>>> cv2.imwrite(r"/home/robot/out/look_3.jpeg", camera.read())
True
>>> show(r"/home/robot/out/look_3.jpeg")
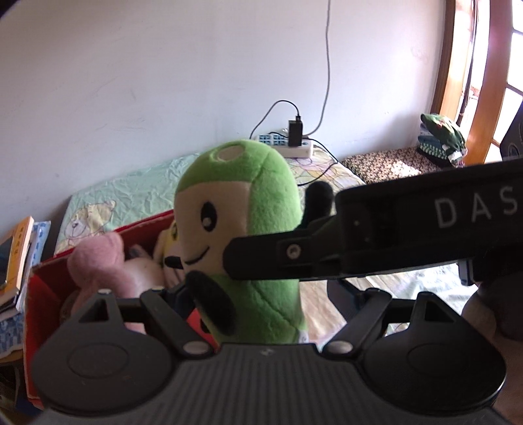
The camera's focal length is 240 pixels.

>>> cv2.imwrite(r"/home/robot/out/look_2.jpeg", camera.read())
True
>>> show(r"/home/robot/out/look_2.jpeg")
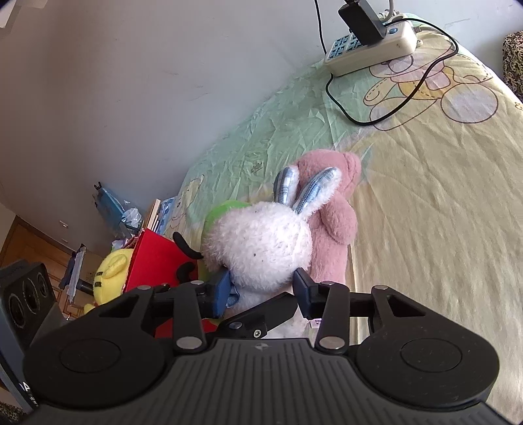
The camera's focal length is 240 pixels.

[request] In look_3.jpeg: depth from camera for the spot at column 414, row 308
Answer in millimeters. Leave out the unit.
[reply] 78
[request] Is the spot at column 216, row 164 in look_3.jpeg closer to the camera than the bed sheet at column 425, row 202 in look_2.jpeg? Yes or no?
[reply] yes
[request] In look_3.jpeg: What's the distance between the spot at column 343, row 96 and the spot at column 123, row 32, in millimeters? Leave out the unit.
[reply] 768
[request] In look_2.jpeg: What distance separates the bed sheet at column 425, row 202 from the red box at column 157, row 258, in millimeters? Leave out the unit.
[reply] 275
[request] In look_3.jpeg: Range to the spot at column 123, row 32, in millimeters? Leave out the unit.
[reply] 381
